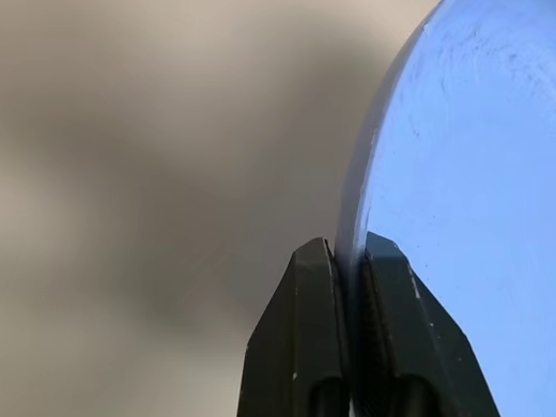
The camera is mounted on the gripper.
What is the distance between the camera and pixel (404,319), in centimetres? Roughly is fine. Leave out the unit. 7
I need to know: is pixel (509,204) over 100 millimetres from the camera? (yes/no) yes
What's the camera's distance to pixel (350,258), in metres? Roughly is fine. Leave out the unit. 0.08
